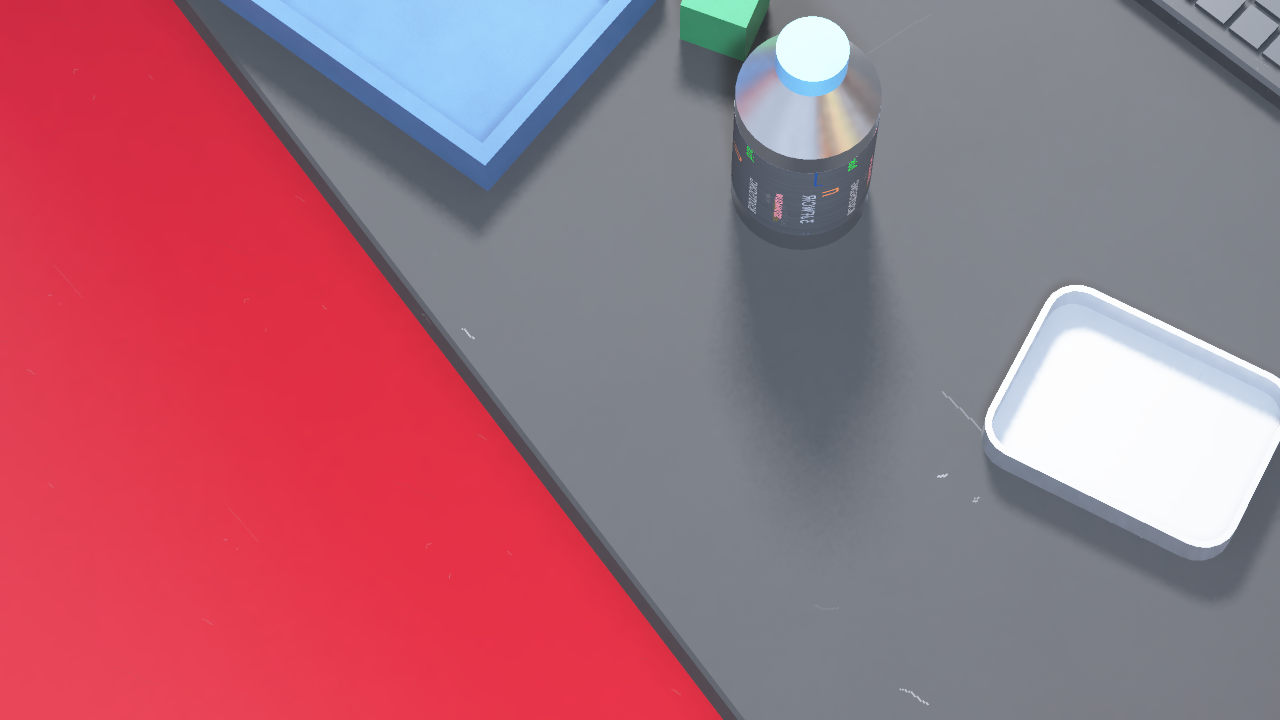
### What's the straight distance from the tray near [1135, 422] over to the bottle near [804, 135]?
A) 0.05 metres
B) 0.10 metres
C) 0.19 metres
C

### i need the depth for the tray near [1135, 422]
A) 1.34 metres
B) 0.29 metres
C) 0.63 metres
A

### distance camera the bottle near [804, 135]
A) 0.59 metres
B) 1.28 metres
B

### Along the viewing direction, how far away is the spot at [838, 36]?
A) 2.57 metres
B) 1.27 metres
B

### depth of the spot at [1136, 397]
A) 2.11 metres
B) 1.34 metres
B

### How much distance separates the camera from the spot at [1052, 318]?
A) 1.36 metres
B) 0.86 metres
A

